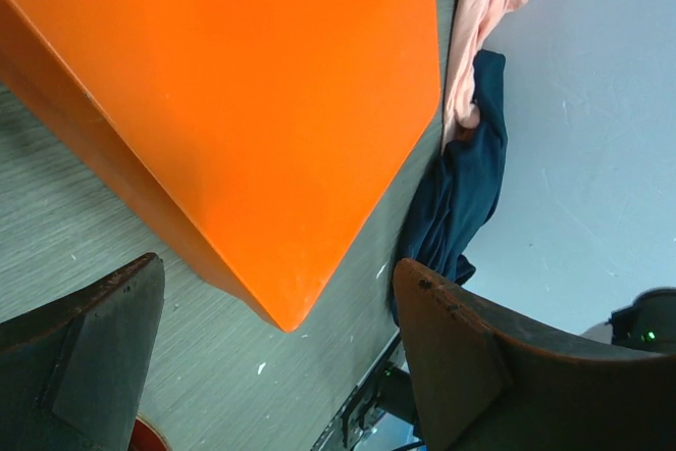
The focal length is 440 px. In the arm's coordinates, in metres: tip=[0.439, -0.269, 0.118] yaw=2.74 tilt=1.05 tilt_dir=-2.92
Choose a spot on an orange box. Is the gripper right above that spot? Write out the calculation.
Orange box: pixel (231, 79)
Where the gripper would land: (198, 236)
Offset right in the picture ~ 0.011 m
Offset up in the picture ~ 0.058 m
Picture right, in the arm's axes = (cos(yaw), sin(yaw)) = (cos(2.74), sin(2.74)) = (-0.920, 0.391)
Picture up, in the arm's axes = (-sin(yaw), cos(yaw)) = (-0.391, -0.920)
Move = offset right * picture right + offset up * picture up = 0.011 * (-0.920, 0.391) + 0.058 * (-0.391, -0.920) = (-0.033, -0.049) m
New position = tip + move = (0.439, -0.269) + (-0.033, -0.049) = (0.406, -0.318) m
Length of the move = sqrt((-0.033)**2 + (-0.049)**2) = 0.059 m
Lined up (within 0.02 m)? 0.059 >= 0.02, so no
